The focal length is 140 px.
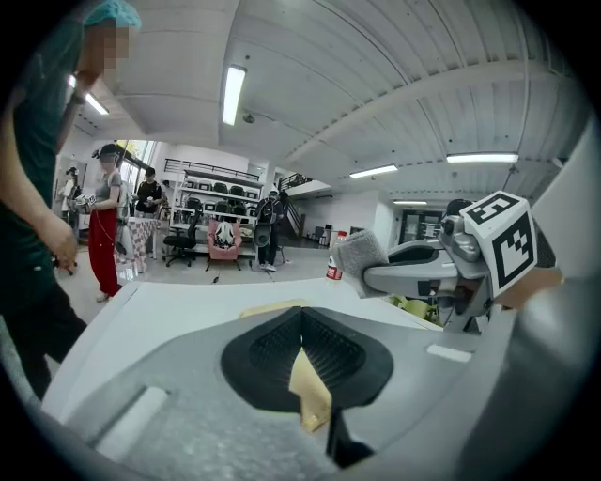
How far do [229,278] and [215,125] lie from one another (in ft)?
10.244

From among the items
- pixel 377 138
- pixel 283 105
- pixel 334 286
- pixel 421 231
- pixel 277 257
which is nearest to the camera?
pixel 334 286

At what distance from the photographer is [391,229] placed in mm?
5159

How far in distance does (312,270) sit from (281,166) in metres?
3.064

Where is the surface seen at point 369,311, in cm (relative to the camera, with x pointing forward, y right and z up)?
(38.4, 21.6, -23.0)

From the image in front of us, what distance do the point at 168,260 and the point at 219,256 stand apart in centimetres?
111.8

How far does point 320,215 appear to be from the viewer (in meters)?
6.262

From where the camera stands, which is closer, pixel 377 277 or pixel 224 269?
pixel 377 277

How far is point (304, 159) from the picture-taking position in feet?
11.892

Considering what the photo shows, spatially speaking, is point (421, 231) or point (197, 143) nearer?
point (197, 143)

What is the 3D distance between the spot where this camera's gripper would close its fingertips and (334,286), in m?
0.469

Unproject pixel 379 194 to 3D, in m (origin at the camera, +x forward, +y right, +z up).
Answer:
(4.588, 2.880, 1.521)

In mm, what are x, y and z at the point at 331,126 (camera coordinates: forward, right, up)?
(2170, 574, 2026)

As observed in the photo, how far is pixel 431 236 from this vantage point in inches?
176.31

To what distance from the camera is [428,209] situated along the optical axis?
4549mm

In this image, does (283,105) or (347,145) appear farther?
(347,145)

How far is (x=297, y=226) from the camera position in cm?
612.0

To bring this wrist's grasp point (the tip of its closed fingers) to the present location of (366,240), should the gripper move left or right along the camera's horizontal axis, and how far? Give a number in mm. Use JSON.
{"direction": "right", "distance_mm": 69}

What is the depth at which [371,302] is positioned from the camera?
441mm

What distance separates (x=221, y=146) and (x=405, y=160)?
4.447 metres

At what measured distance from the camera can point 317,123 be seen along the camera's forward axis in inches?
85.92

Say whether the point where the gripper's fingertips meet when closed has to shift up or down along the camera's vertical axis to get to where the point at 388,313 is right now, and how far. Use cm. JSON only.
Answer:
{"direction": "down", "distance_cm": 18.7}

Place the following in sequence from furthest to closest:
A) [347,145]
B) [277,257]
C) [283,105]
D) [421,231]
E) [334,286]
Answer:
1. [421,231]
2. [277,257]
3. [347,145]
4. [283,105]
5. [334,286]

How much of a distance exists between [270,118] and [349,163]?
234.4 centimetres

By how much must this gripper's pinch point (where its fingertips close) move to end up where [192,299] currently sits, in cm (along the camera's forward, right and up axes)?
(19.5, -28.9, -11.1)

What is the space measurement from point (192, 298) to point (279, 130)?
3235mm

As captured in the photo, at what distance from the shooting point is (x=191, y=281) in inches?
69.39
